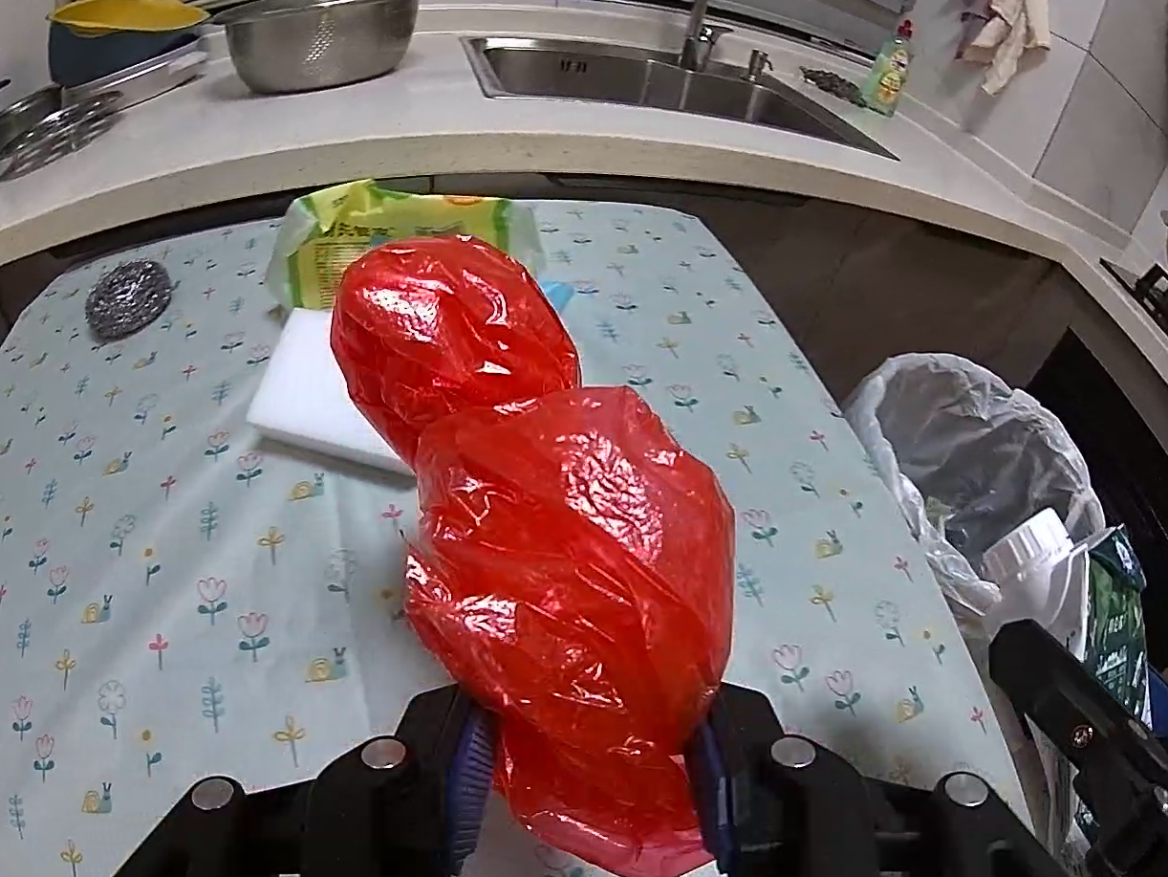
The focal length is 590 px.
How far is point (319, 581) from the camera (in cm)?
25.1
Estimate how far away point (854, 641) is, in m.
0.268
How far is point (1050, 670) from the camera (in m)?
0.102
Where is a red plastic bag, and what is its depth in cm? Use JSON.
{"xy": [571, 559], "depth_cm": 9.0}
